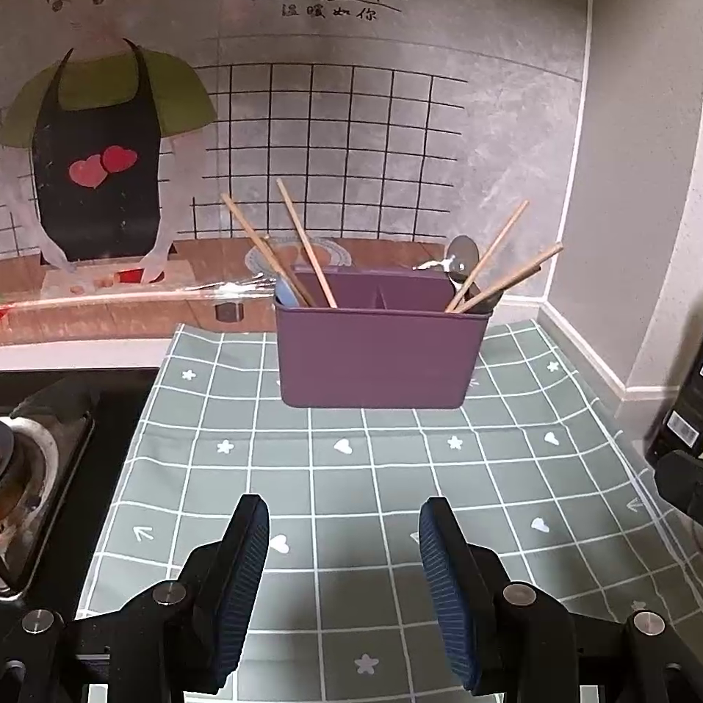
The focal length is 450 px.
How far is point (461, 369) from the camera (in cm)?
40.4
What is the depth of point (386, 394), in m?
0.415
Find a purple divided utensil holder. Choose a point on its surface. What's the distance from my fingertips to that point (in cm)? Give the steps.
Where the fingertips would meet: at (340, 506), depth ≈ 13.1 cm
Purple divided utensil holder: at (386, 347), depth ≈ 38.4 cm
Ahead = object depth − fingertip depth = 38.4 − 13.1 = 25.3 cm
Right of the fingertips ≈ 3.8 cm
Down from the fingertips ≈ -7.0 cm
Straight-line distance = √(ahead² + right² + down²) = √(25.3² + 3.8² + (-7.0)²) = 26.5 cm
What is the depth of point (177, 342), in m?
0.472
